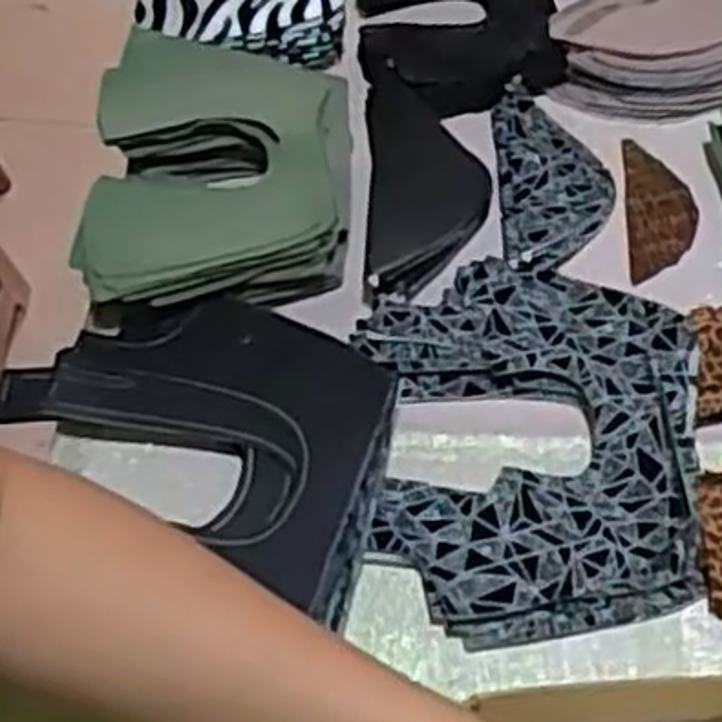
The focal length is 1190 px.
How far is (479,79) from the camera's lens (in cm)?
74.9

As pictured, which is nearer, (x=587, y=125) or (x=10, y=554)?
(x=10, y=554)

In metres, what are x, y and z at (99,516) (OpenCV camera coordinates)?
(-0.086, 0.050, 0.410)

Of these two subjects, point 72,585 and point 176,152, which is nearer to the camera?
point 72,585

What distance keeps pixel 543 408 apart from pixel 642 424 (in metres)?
0.06

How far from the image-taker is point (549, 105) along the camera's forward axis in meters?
0.76

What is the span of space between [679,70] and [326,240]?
0.846 feet

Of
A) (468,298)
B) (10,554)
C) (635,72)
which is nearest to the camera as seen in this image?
(10,554)

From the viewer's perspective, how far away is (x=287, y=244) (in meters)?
0.65

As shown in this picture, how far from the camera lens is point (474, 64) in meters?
0.75

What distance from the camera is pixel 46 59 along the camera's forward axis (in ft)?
5.75

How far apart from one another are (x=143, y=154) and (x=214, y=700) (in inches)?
15.62

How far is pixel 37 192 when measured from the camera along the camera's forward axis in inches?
64.30

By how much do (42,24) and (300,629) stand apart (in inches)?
61.65

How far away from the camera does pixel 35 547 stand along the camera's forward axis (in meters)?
0.40

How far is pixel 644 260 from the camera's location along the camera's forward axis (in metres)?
0.69

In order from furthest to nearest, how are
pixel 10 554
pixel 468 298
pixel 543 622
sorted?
pixel 468 298 > pixel 543 622 > pixel 10 554

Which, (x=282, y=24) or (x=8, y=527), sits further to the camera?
(x=282, y=24)

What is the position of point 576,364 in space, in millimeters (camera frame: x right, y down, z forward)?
(116, 2, 635)

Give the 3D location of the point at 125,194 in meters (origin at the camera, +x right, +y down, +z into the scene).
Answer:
(-0.131, -0.093, 0.666)

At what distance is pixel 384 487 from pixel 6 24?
1.41 metres

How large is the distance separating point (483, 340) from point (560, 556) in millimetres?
127

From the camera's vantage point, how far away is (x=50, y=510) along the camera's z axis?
0.40 m
